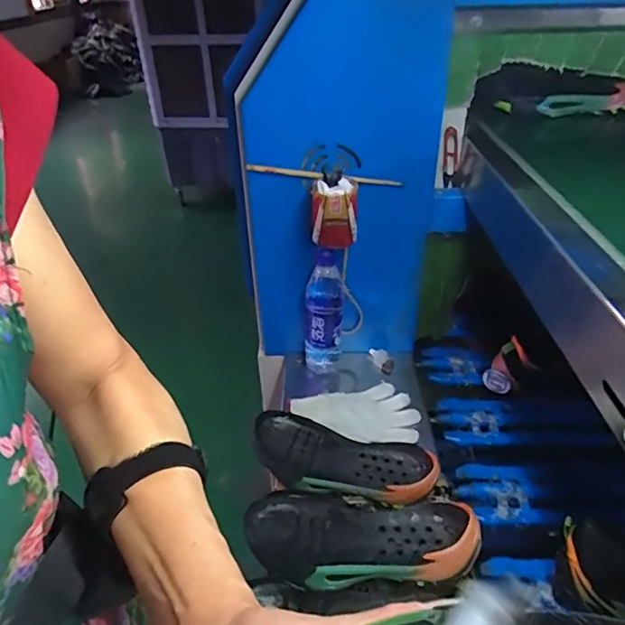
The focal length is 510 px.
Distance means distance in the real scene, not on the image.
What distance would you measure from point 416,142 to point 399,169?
56 millimetres

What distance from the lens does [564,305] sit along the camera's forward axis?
1.517 feet

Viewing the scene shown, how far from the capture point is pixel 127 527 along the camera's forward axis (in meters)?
0.305

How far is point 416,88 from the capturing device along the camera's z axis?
0.718 m

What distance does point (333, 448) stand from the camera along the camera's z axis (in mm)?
725

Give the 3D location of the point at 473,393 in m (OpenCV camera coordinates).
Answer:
(0.286, 0.143, 0.897)

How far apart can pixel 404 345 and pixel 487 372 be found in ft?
0.493

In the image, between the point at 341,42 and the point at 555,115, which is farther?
the point at 555,115

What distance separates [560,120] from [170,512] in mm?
882

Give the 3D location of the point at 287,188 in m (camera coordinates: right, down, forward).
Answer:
(-0.038, -0.190, 0.773)

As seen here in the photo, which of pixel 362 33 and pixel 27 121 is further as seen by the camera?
pixel 362 33

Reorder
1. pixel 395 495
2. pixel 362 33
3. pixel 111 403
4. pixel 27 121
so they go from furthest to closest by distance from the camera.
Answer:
pixel 362 33 → pixel 395 495 → pixel 111 403 → pixel 27 121

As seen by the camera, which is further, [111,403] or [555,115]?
[555,115]

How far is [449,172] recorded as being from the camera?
792mm

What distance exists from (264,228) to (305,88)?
0.820 ft

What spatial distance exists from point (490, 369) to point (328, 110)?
0.520 metres

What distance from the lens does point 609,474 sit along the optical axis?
2.328ft

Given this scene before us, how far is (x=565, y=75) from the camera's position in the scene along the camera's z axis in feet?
2.405

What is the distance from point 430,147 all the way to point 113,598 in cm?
68.1

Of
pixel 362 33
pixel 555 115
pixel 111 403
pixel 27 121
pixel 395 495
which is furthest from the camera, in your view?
pixel 555 115

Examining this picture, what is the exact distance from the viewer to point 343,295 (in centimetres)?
87.1

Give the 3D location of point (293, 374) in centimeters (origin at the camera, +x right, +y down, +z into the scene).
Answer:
(-3.6, 11.3, 92.7)

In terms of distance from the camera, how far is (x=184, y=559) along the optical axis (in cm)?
27.6
